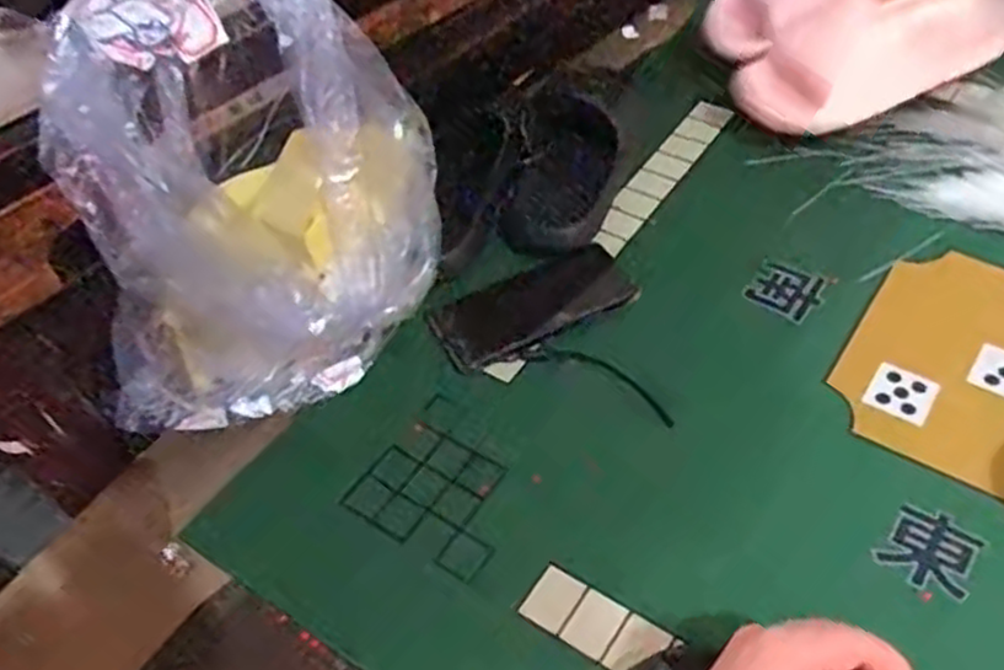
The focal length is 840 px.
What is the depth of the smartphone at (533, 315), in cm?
67.7
